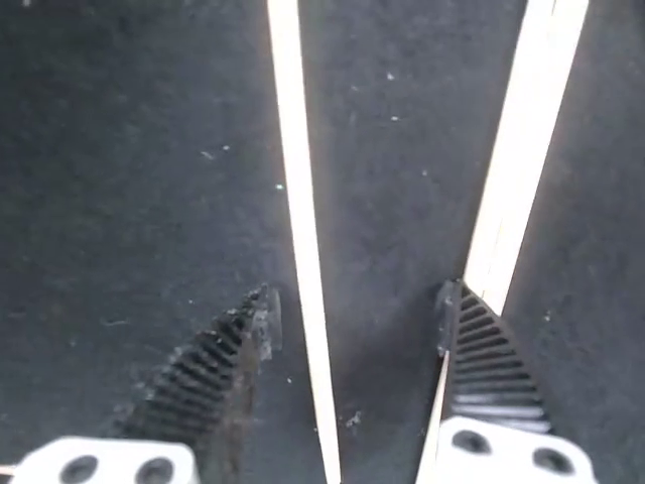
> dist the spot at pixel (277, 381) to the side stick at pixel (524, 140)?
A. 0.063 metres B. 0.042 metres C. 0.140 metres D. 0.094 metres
D
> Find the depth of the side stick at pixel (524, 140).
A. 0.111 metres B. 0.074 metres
A
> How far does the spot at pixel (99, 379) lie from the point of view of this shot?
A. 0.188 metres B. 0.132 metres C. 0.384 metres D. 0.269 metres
B
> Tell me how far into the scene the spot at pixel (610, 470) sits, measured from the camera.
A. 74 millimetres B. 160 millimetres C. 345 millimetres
B
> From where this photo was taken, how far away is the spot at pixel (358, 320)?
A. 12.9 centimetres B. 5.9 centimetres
A
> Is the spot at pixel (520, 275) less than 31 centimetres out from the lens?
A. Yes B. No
A
